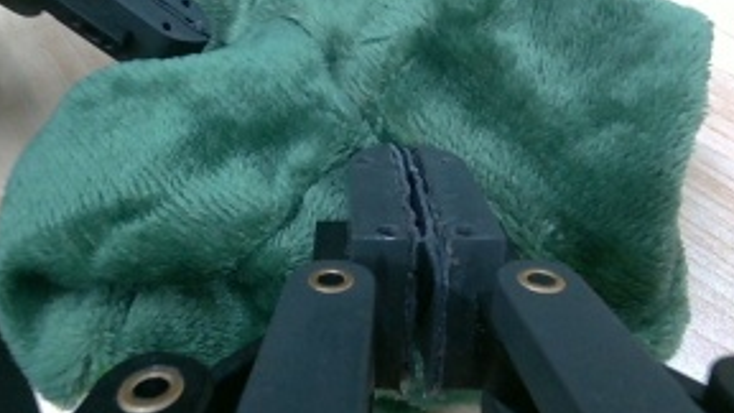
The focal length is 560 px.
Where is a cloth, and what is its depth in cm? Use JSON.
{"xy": [426, 29], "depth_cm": 13.2}
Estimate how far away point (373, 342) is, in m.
0.065
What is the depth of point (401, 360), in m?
0.080
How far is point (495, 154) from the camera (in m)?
0.122
